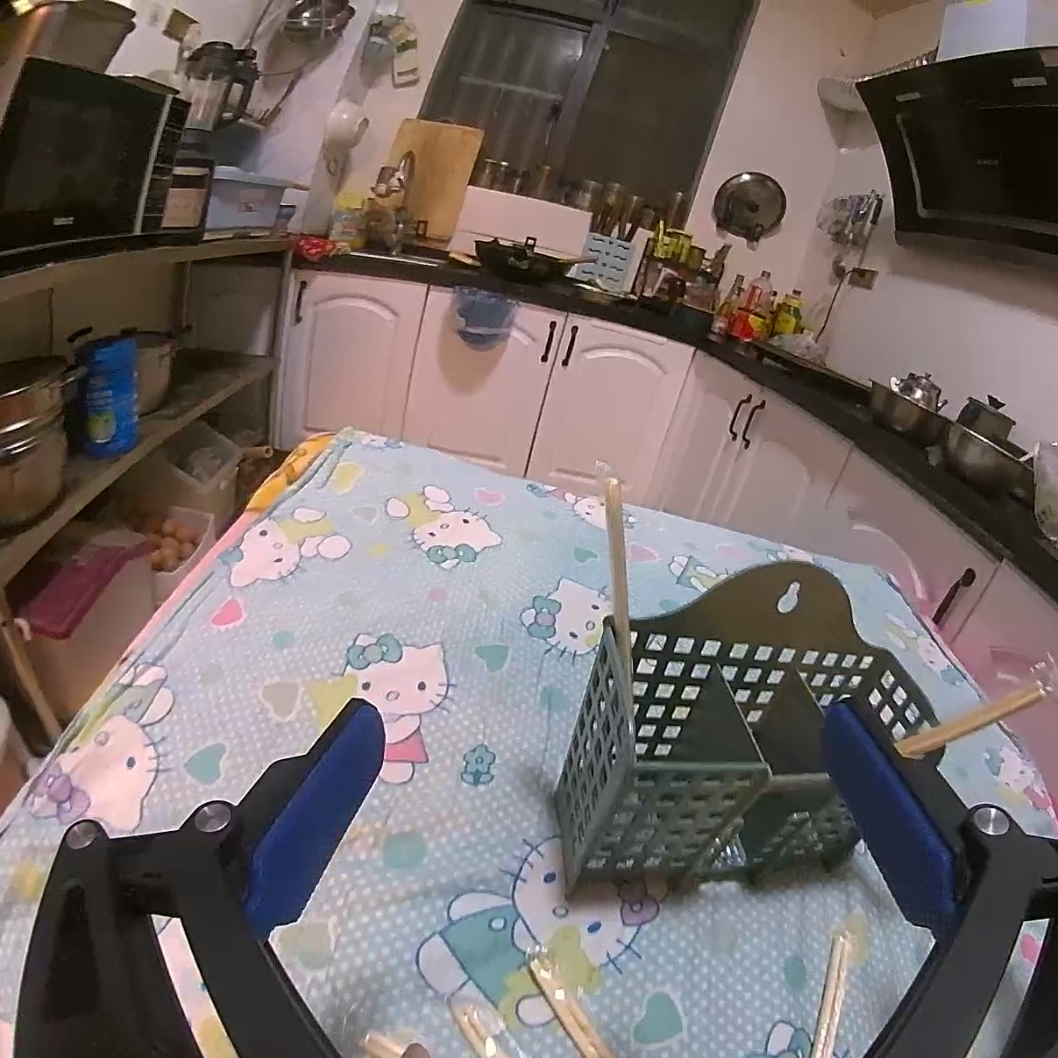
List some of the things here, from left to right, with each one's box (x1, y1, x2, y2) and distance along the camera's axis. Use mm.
1. wooden cutting board: [388, 118, 484, 239], 1472 mm
2. green plastic basket: [554, 562, 935, 887], 190 mm
3. metal pot lid: [714, 172, 787, 241], 1730 mm
4. stainless steel pot: [870, 380, 948, 447], 828 mm
5. stainless steel pot: [888, 373, 945, 411], 995 mm
6. stainless steel pot: [943, 422, 1032, 497], 628 mm
7. stainless steel pot: [956, 396, 1015, 440], 952 mm

